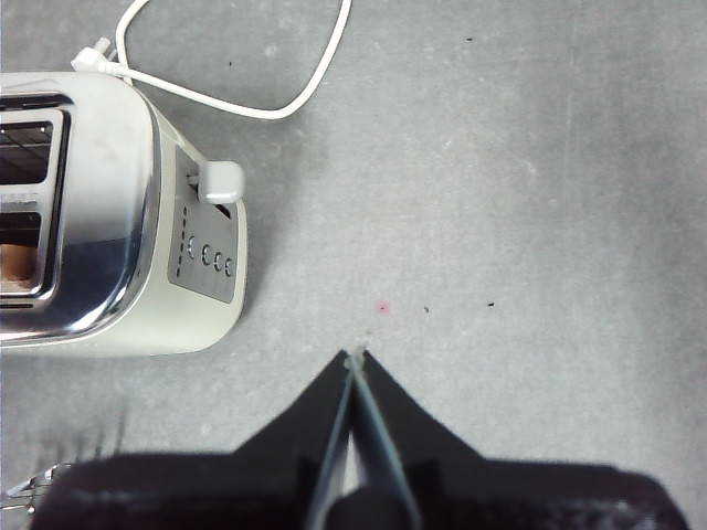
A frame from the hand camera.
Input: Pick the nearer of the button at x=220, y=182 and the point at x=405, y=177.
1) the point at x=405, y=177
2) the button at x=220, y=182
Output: 2
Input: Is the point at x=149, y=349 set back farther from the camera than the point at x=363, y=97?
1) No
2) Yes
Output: 1
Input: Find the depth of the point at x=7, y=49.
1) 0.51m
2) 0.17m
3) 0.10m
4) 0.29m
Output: 1
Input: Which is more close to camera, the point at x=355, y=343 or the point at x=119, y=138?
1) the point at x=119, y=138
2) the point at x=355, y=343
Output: 1
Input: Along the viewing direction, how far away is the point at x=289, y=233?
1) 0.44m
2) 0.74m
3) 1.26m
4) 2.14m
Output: 1
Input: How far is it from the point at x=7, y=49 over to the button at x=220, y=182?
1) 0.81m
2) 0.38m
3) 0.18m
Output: 2
